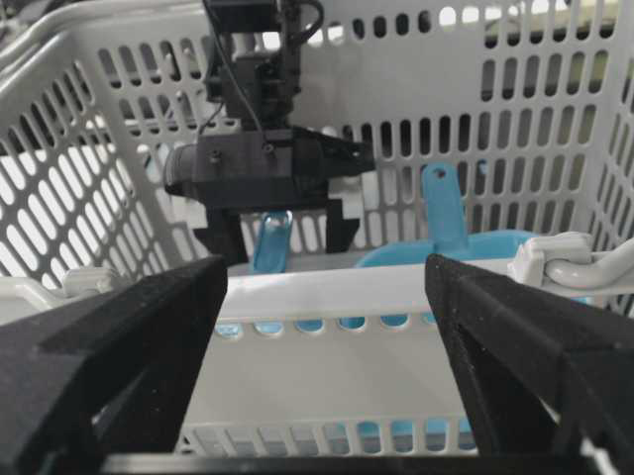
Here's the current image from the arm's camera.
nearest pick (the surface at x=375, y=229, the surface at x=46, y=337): surface at x=46, y=337
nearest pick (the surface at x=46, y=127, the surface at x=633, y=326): surface at x=633, y=326
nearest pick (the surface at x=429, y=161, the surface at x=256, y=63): surface at x=256, y=63
